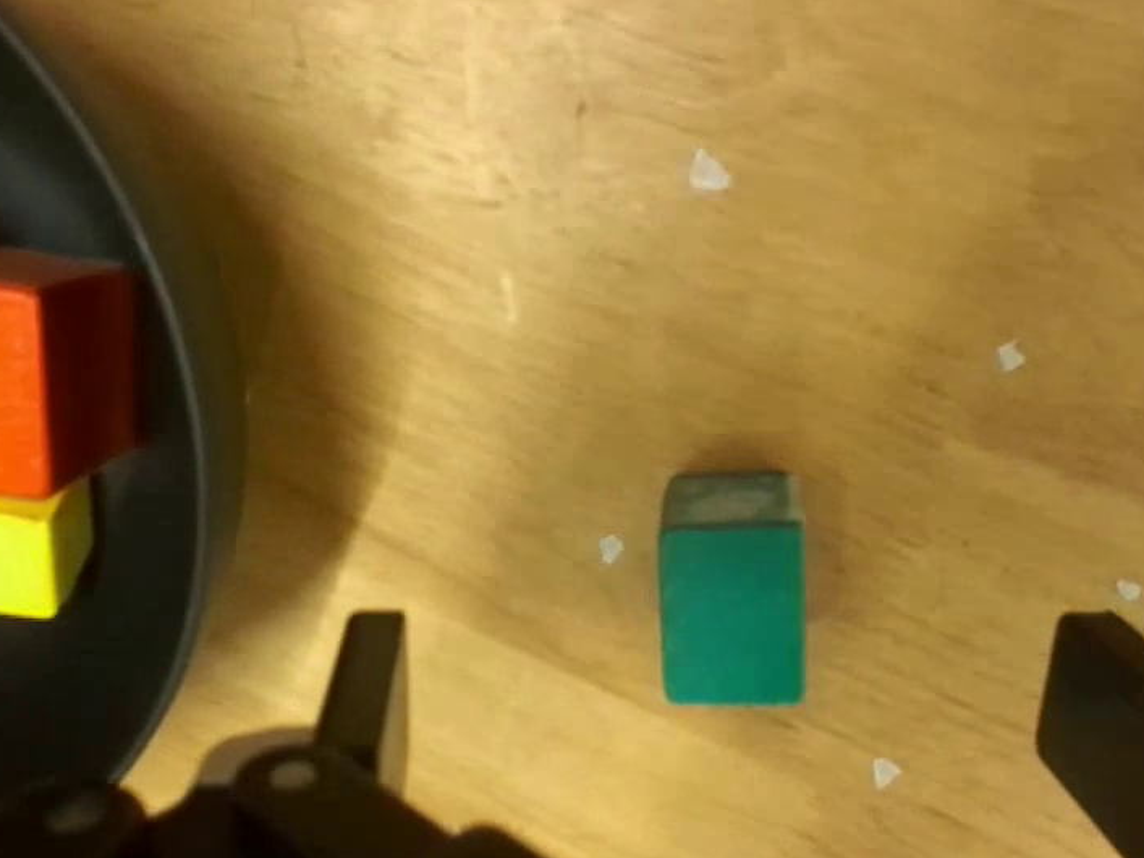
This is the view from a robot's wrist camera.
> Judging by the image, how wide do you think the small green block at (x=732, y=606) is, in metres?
0.024 metres.
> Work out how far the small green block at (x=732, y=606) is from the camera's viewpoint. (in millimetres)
200 millimetres.
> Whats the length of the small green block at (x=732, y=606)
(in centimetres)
4.4 centimetres.
